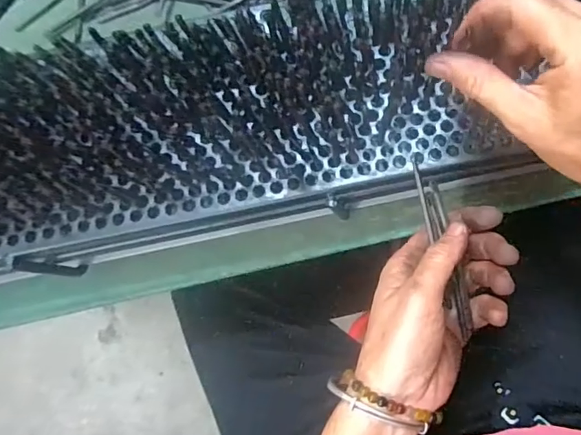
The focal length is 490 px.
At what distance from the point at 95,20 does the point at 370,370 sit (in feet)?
1.331

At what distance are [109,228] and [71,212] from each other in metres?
0.030

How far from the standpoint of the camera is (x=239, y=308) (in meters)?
0.516

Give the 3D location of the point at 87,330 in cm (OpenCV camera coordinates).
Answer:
(-39.5, 23.1, 113.3)

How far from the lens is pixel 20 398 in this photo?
1.164 meters

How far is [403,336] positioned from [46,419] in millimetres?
1090

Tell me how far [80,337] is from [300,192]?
0.943 metres

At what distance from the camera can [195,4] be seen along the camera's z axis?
0.462 m

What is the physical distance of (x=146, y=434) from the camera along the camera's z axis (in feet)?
3.521

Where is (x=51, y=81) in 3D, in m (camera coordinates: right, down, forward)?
(-0.144, -0.087, 0.350)

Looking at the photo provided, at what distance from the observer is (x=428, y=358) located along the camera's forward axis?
26.3cm

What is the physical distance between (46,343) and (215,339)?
0.764 meters

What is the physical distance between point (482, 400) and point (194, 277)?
0.840 ft

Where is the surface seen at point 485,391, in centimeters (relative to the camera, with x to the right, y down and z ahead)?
(16.0, 14.3, 38.1)

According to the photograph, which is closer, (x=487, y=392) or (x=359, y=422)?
(x=359, y=422)

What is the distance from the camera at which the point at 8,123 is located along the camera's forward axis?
358 mm

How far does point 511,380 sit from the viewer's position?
1.249 feet

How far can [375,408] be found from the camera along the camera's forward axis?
26.6 cm

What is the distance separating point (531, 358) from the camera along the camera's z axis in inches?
15.18

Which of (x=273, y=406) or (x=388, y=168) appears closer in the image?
(x=388, y=168)

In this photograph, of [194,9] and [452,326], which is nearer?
[452,326]

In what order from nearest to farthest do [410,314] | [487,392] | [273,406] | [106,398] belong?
[410,314] < [487,392] < [273,406] < [106,398]

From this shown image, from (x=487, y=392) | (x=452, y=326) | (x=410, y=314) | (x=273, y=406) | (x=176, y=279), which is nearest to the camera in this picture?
(x=410, y=314)
